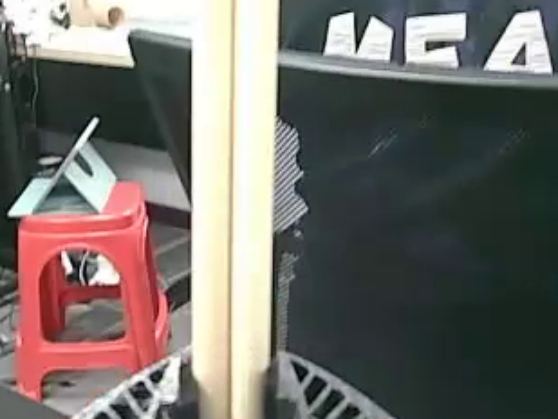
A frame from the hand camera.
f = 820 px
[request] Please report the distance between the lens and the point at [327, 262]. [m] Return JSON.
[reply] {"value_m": 0.659}
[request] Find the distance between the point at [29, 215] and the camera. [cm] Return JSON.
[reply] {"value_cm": 173.2}
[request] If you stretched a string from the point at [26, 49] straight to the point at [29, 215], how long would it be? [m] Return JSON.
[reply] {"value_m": 0.512}
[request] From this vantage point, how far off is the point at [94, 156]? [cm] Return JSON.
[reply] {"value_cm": 189.2}
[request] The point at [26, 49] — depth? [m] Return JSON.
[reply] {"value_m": 2.030}
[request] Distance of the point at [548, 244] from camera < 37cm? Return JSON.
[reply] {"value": false}
